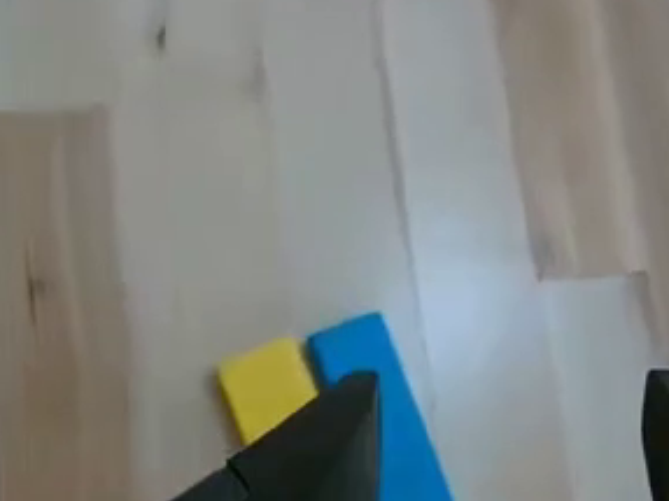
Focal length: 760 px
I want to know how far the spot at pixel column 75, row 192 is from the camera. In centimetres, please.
25.2 centimetres

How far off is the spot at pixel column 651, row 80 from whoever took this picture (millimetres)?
287 millimetres

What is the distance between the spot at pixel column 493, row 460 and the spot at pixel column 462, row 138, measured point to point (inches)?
4.5 inches

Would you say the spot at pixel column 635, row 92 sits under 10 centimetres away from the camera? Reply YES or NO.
NO

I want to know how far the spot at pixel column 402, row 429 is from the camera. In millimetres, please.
229 millimetres

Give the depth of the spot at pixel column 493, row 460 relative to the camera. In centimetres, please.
24.3 centimetres

